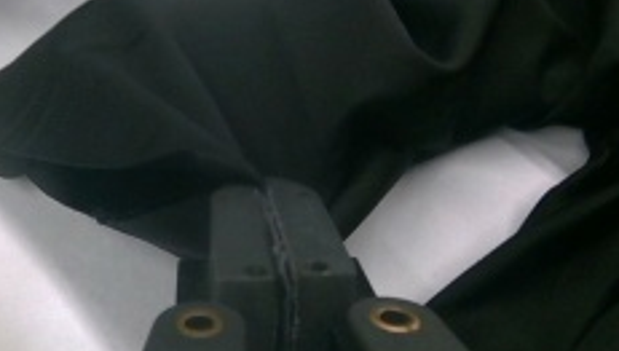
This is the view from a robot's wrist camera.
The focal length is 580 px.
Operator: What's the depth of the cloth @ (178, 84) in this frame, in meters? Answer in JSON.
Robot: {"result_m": 0.157}
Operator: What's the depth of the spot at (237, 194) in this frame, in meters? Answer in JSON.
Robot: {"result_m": 0.110}
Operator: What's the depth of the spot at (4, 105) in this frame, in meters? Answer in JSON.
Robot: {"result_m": 0.163}
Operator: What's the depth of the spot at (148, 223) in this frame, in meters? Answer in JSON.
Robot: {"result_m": 0.149}
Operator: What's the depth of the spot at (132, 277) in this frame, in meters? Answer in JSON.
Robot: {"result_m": 0.158}
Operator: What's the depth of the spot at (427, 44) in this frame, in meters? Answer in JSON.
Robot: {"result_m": 0.190}
